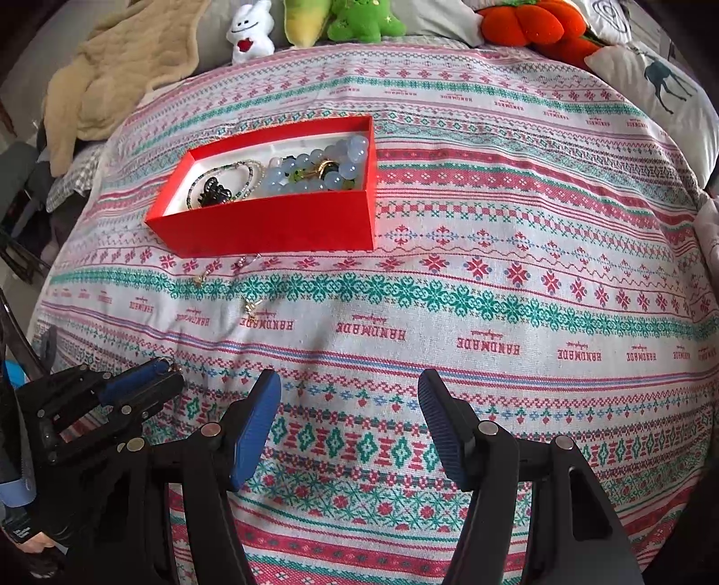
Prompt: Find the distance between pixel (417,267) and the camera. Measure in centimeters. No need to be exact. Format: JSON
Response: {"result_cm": 16}

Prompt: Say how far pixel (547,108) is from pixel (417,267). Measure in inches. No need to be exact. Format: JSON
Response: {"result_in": 12}

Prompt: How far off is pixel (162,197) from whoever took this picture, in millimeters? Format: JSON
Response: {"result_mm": 171}

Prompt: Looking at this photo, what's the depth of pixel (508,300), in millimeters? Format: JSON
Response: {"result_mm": 144}

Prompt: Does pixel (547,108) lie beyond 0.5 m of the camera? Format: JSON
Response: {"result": false}

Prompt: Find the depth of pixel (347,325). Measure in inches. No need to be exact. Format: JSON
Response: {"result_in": 6}

